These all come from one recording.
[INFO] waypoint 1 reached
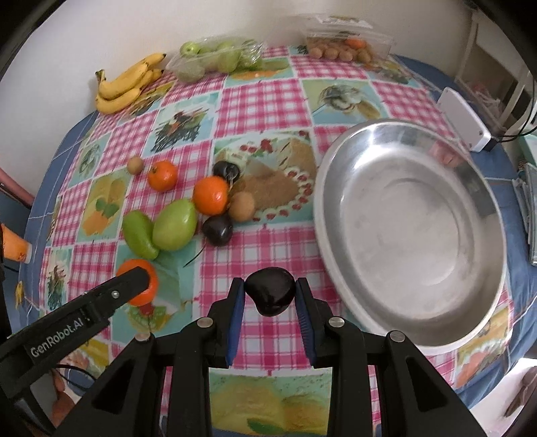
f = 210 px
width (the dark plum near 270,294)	2.7cm
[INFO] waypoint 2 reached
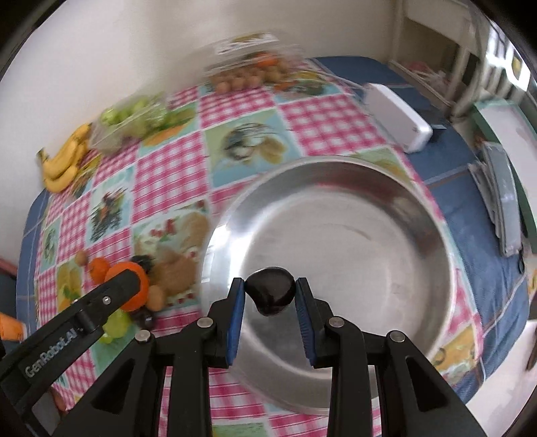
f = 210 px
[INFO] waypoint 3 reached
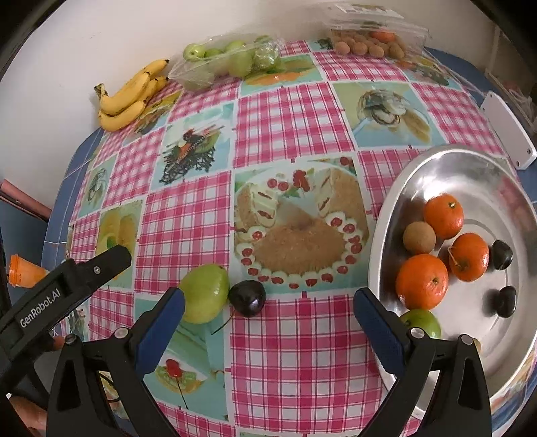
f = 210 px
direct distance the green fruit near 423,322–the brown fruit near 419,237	6.1cm
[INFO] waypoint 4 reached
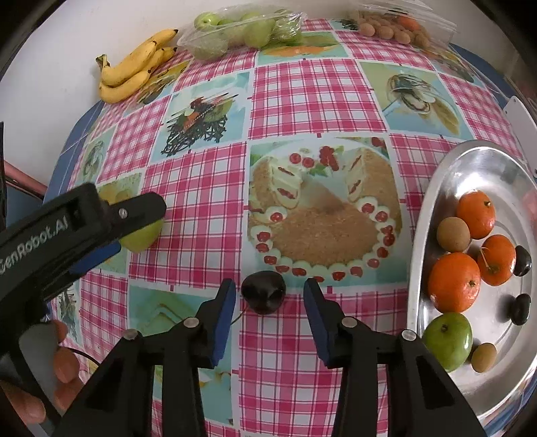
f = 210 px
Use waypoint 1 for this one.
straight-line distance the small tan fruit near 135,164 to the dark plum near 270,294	24.8cm
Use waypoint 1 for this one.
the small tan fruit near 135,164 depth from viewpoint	22.7cm
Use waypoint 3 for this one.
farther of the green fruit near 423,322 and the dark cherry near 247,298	the dark cherry
